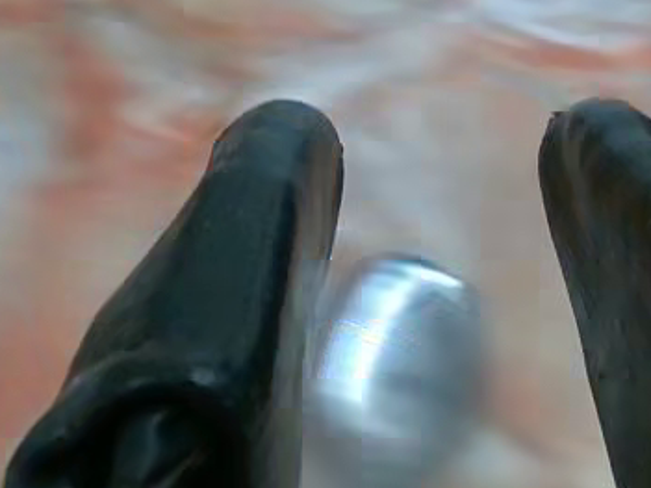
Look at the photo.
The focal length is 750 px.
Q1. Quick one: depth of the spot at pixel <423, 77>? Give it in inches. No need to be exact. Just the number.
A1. 12

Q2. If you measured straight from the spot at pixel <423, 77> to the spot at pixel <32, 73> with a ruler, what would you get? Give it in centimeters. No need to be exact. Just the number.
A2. 16

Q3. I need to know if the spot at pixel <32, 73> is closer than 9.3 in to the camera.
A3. No.

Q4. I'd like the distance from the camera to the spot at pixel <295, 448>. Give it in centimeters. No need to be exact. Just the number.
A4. 8

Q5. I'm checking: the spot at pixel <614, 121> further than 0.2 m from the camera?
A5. No.

